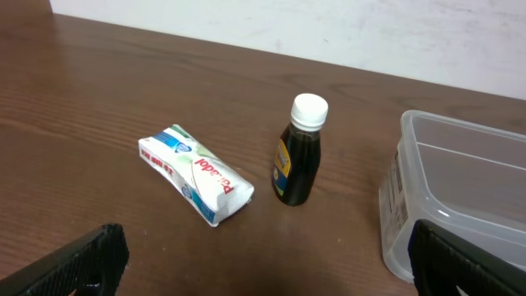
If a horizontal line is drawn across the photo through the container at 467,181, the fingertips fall below it.
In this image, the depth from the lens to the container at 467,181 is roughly 12 inches.
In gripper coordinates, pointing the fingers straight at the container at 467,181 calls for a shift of 8 inches to the right and 4 inches down.
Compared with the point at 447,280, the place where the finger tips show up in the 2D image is higher.
